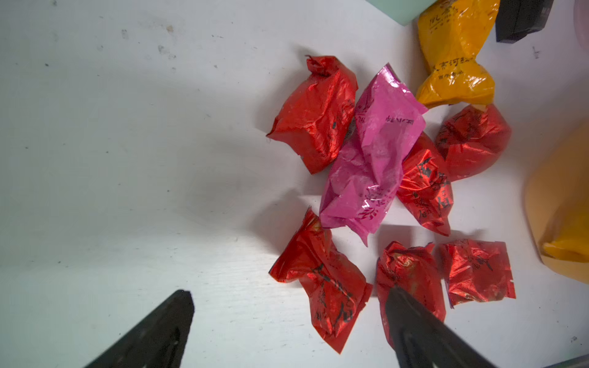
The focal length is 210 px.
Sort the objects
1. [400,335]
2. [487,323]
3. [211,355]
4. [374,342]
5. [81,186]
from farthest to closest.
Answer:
[487,323] > [374,342] > [211,355] > [81,186] > [400,335]

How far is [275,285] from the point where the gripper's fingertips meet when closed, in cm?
8.1

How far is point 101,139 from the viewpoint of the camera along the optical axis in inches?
5.21

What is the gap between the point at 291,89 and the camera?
16.9 cm

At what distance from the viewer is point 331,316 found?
0.454ft

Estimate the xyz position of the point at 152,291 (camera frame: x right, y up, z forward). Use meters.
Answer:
(-0.098, -0.072, 0.143)

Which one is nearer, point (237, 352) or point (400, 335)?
point (400, 335)

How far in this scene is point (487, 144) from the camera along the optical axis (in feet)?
0.612

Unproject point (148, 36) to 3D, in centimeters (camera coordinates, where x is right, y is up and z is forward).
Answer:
(-9.7, 9.2, 13.9)

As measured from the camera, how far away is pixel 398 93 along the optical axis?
158 mm

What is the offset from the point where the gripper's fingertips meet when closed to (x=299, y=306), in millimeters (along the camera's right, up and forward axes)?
(6, -50, 81)

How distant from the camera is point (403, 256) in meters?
0.175

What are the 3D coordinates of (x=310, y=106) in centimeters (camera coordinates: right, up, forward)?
(1.3, 4.8, 14.2)

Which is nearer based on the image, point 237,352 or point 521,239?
point 237,352

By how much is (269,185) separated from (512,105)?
1.050 feet

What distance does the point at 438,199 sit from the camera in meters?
0.177

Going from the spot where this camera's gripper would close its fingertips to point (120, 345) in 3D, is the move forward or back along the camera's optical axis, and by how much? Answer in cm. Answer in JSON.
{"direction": "back", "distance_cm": 3.2}

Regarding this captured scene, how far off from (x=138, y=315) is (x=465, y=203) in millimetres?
323

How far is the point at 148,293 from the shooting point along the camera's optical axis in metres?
0.142

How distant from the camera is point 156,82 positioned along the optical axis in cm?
14.1

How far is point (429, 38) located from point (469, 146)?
96mm

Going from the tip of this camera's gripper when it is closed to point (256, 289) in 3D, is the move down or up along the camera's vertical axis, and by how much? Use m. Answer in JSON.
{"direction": "down", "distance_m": 0.030}

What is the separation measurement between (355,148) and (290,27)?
107 millimetres

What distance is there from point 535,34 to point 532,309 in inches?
13.50

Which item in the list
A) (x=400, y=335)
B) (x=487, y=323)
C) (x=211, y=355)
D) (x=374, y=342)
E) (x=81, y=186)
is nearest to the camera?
(x=400, y=335)

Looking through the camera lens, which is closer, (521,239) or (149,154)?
(149,154)

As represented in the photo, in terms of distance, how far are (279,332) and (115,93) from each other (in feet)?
0.670
